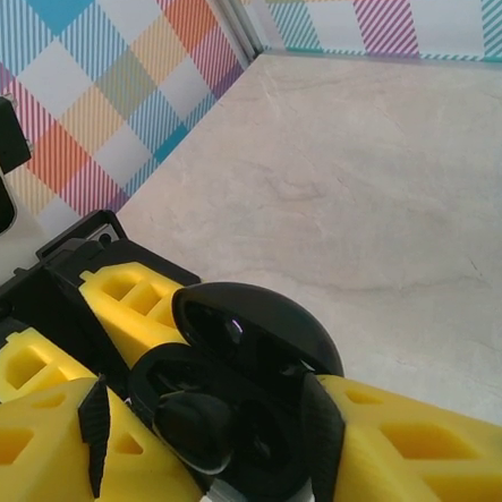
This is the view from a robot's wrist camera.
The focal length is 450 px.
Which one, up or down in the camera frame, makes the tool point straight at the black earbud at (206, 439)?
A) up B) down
B) down
